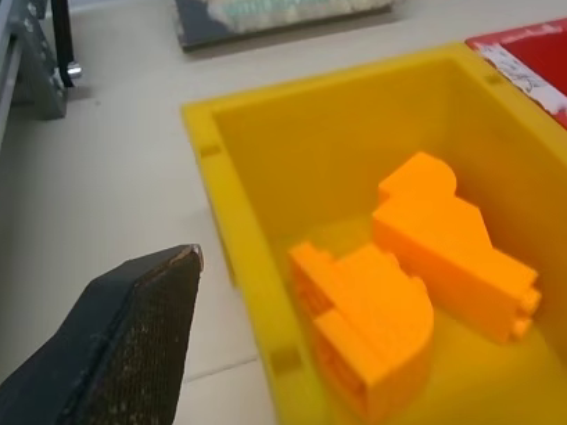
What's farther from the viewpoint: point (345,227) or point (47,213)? Point (47,213)
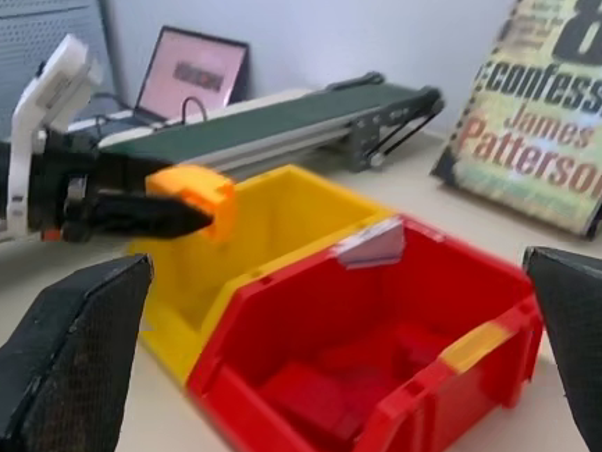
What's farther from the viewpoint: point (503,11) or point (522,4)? Point (503,11)
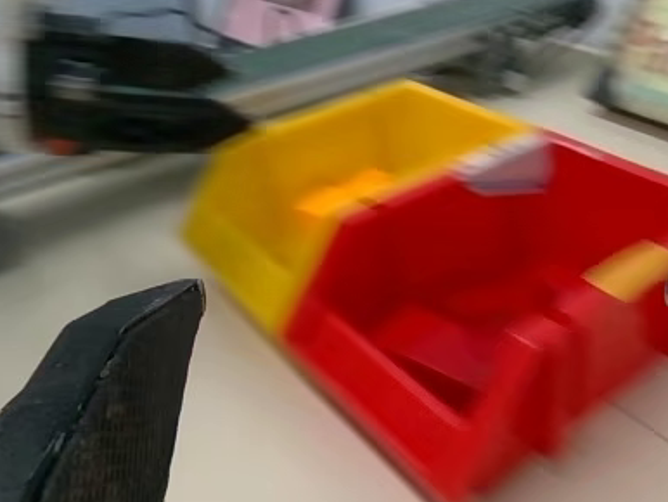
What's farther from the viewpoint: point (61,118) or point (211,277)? Point (211,277)
